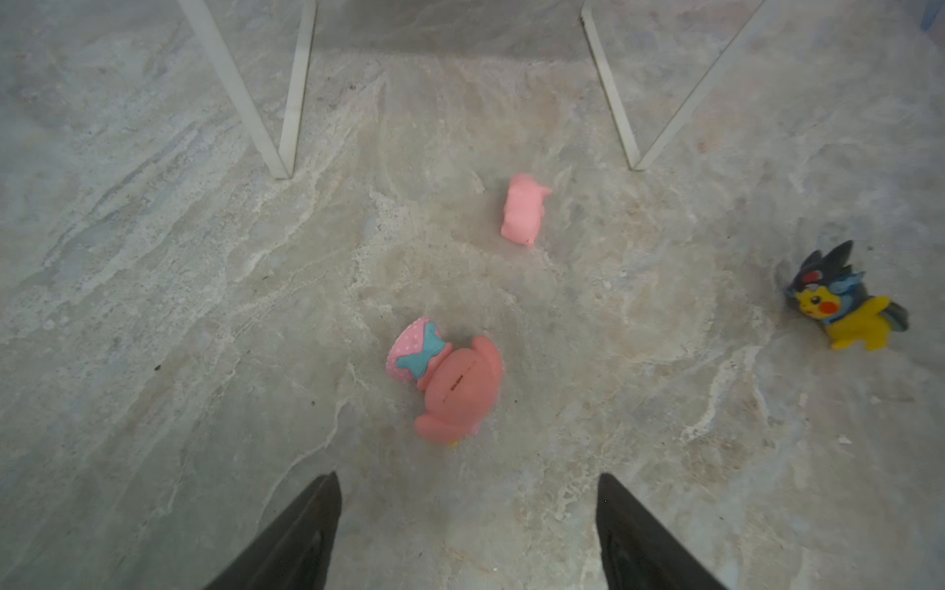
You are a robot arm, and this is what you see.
Q: How far do the fingertips need to slide left or right to match up with the yellow toy at (828,296)? Round it. Use a full sentence.
A: Taken left-right from the claw, the yellow toy at (828,296) is located 9 inches to the right.
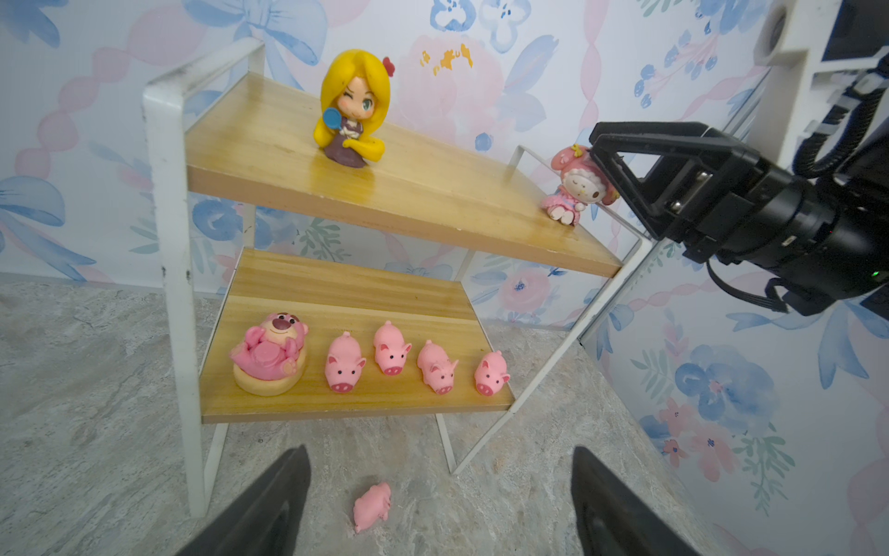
Q: How far do the fingertips need to slide left or right to match up with the pink doll at (585,188)? Round it. Use a full sentence.
A: Taken left-right from the claw, the pink doll at (585,188) is located 5 inches to the right.
